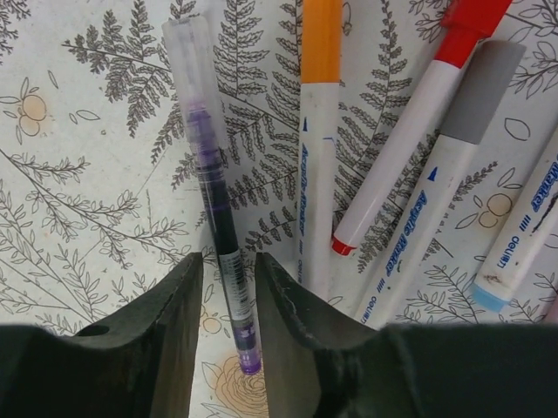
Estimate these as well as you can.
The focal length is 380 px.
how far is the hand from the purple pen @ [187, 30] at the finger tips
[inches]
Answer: That's about 3.3 inches.
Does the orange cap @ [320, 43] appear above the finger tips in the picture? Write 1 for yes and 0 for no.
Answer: 1.
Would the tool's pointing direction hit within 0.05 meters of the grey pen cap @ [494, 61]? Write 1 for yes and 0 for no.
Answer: 0
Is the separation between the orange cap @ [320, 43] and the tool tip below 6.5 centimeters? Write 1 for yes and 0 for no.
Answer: 0
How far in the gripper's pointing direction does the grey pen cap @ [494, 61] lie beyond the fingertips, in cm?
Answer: The grey pen cap @ [494, 61] is 2.8 centimeters ahead.
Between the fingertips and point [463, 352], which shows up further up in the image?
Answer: In the image, the fingertips appear further up.
